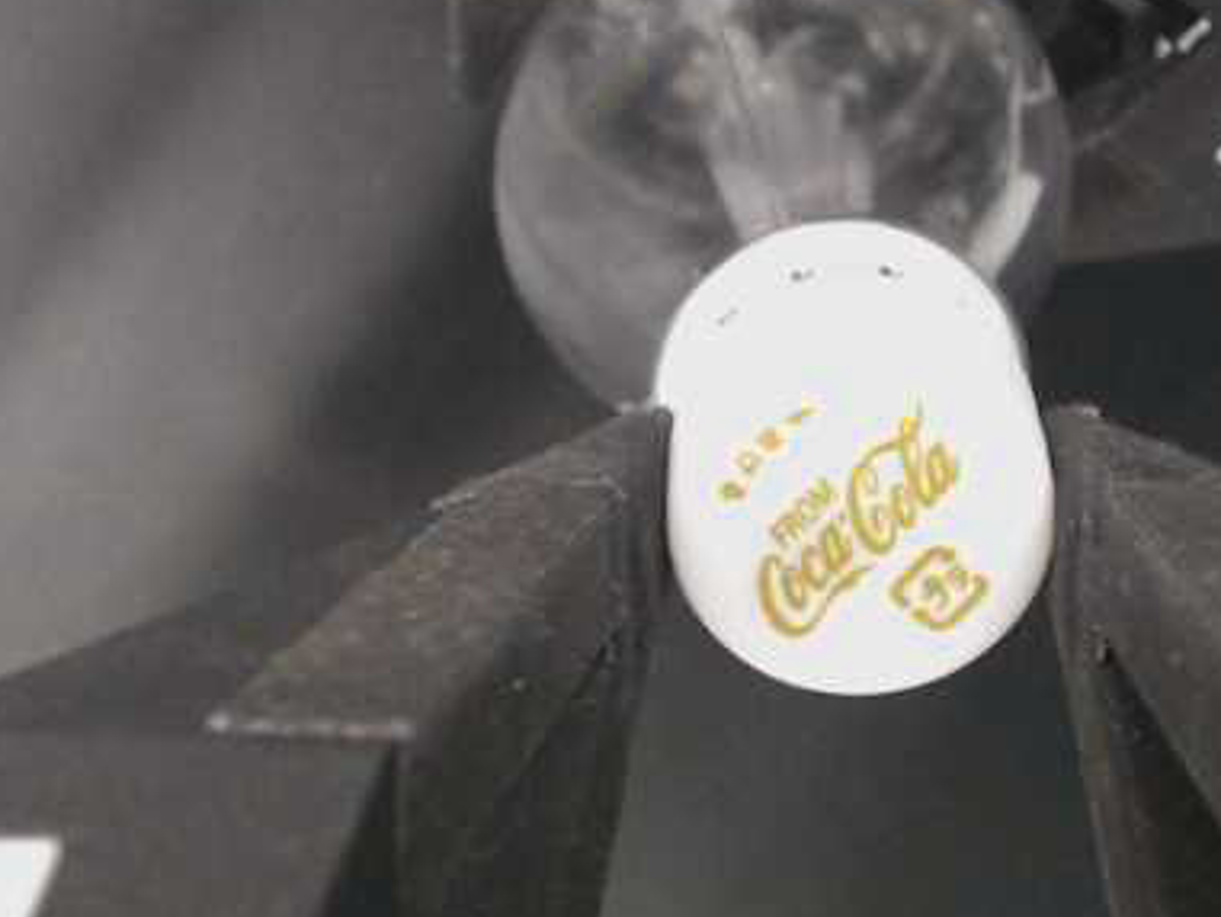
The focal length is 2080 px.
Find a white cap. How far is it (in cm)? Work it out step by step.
Position in the image: (857, 498)
Endpoints: (837, 223), (875, 693)
Apparent size = √((875 - 837)² + (693 - 223)²) = 472 px
Real size ≈ 3.9 cm
Depth = focal length × real size / apparent size = 2080 × 3.9 / 472 = 17.2 cm
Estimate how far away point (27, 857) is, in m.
0.079
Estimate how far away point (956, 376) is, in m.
0.158
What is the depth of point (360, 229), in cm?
35.1
